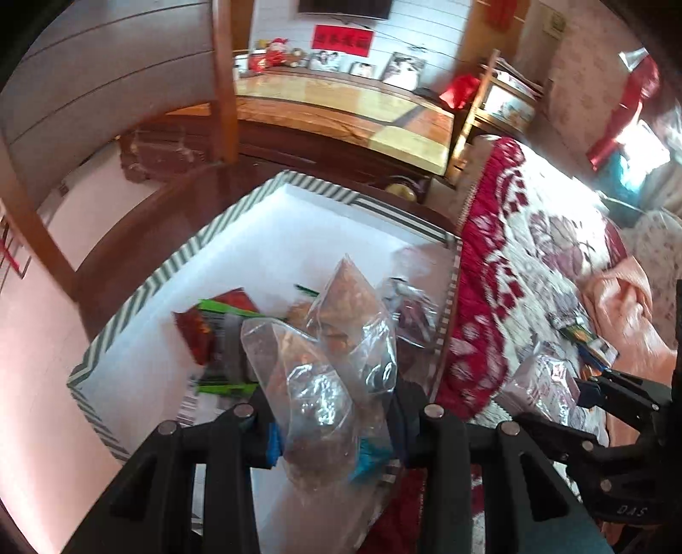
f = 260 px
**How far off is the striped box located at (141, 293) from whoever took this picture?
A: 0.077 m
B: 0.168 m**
B

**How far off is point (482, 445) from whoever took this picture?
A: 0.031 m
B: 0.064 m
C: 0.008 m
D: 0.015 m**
B

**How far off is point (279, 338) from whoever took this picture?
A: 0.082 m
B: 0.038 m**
A

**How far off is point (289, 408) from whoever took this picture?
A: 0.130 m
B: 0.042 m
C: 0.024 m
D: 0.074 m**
D

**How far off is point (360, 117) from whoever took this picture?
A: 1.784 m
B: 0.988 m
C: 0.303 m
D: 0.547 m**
D

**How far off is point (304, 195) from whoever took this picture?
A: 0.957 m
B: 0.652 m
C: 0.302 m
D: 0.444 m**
C

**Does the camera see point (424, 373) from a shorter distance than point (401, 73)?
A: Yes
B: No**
A

